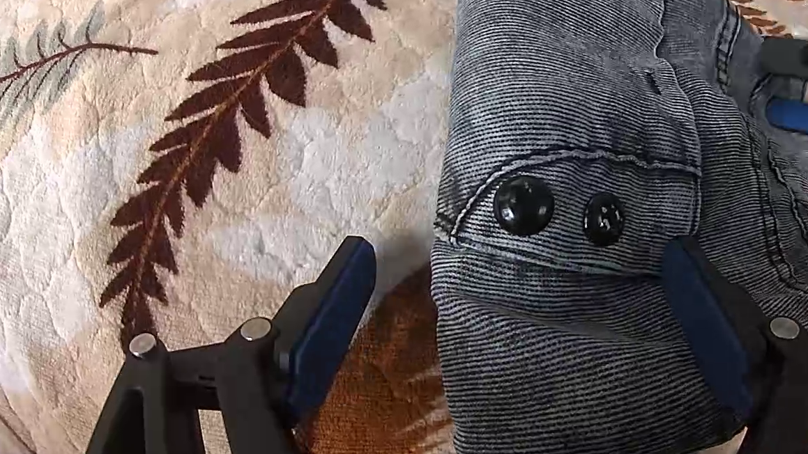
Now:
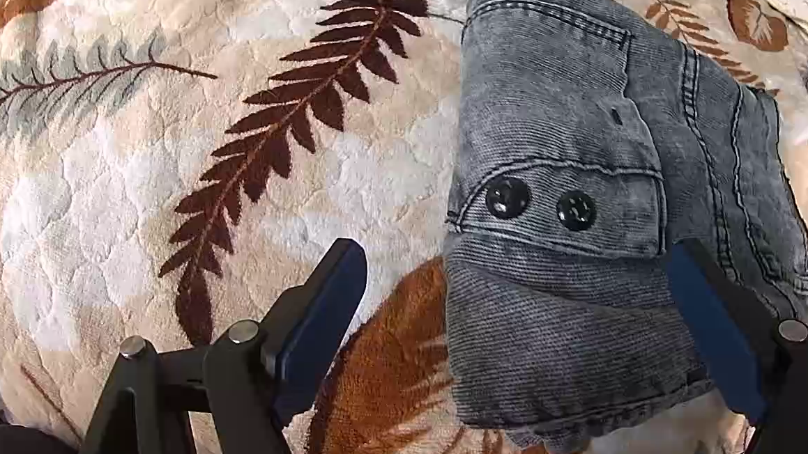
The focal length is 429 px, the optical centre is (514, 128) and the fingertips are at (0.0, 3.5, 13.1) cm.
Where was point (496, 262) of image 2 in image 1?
[503, 289]
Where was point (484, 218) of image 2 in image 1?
[490, 232]
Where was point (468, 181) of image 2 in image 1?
[467, 177]
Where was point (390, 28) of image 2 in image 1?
out of view
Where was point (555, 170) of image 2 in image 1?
[583, 165]
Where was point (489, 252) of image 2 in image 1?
[495, 278]
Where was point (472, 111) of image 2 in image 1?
[471, 76]
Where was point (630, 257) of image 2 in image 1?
[655, 274]
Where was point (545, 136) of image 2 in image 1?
[570, 114]
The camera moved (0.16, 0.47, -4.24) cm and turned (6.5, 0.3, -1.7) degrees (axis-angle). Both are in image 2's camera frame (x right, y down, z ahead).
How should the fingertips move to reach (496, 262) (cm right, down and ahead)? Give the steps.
Same point in image 1: (503, 289)
Lens distortion: small
With the camera's turn undone = (503, 289) rotated by (-6.5, -0.3, 1.7) degrees = (494, 347)
Parallax in y = 347 - 262 = 85 px
Pixels from centre = 347 - 128 = 219 px
Depth = (focal length · move down - pixels from centre · move ahead) / parallax = (429 · 0.47 - 219 · (-4.24)) / 85 = (201.63 - (-928.56)) / 85 = 1130.19 / 85 = 13.3 cm
Right of the camera ≈ -0.6 cm
Down from the camera ≈ 4.3 cm
Offset = (right, down, depth) - fingertips = (-0.6, 4.3, 13.3) - (0.0, 3.5, 13.1) = (-0.6, 0.8, 0.2) cm
Would closing now pinch that exact spot? yes
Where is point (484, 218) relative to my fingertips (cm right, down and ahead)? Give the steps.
Same point in image 1: (490, 232)
Lens distortion: small
With the camera's turn undone = (490, 232) rotated by (-6.5, -0.3, 1.7) degrees = (483, 284)
Parallax in y = 284 - 218 = 66 px
Pixels from centre = 284 - 128 = 156 px
Depth = (focal length · move down - pixels from centre · move ahead) / parallax = (429 · 0.47 - 156 · (-4.24)) / 66 = (201.63 - (-661.44)) / 66 = 863.07 / 66 = 13.1 cm
Right of the camera = (x - centre x) · depth / focal length = (484 - 514) · 13.1 / 429 = -0.9 cm
Down from the camera = (y - centre y) · depth / focal length = (218 - 128) · 13.1 / 429 = 2.7 cm
Offset = (right, down, depth) - fingertips = (-0.9, 2.7, 13.1) - (0.0, 3.5, 13.1) = (-0.9, -0.8, 0.0) cm
Would closing now pinch that exact spot? yes
